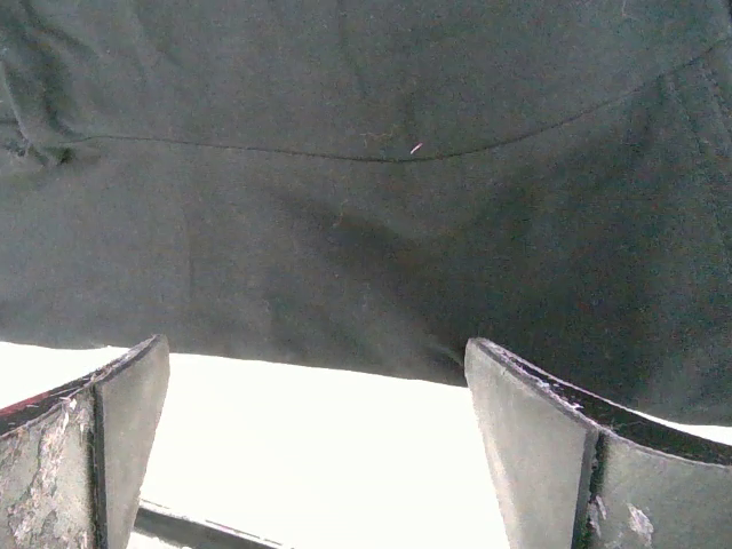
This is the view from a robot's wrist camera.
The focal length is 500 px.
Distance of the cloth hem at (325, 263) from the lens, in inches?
7.0 inches
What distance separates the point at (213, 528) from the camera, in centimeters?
24.5 centimeters
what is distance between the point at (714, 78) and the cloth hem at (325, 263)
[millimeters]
120 millimeters
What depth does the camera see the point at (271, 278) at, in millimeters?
185 millimeters
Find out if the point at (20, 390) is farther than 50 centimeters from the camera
No
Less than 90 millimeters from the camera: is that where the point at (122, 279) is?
No
